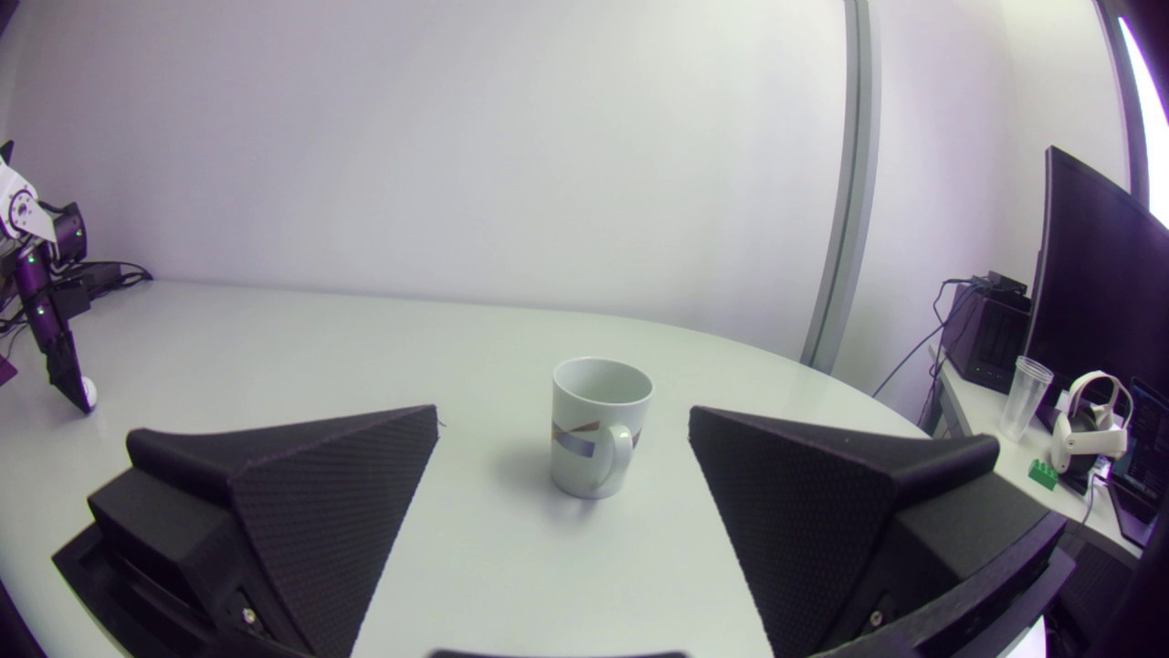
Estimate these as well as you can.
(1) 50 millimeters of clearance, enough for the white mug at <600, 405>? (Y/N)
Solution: N
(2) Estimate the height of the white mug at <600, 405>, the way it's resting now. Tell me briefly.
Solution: In this pose, the height of the white mug at <600, 405> is 98 millimeters.
